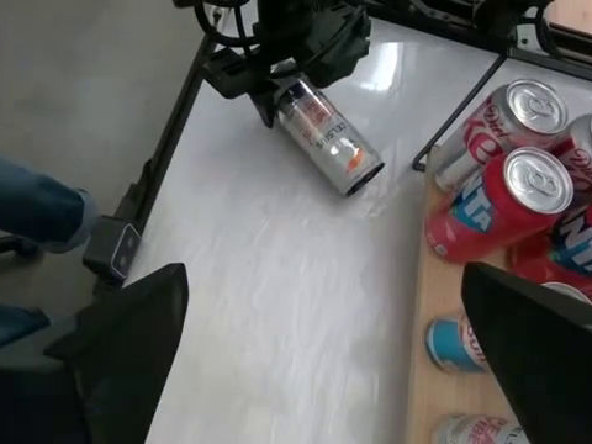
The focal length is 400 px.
Point (567, 130) lies at roughly 13.1 inches from the camera.
Point (591, 33) lies at roughly 24.2 inches from the camera.
Point (21, 158) lies at roughly 46.7 inches from the camera.
Point (513, 217) lies at roughly 11.4 inches from the camera.
Point (523, 193) lies at roughly 11.2 inches from the camera.
Point (53, 148) lies at roughly 47.8 inches from the camera.
From where the picture was taken, point (361, 321) is about 15.6 inches away.
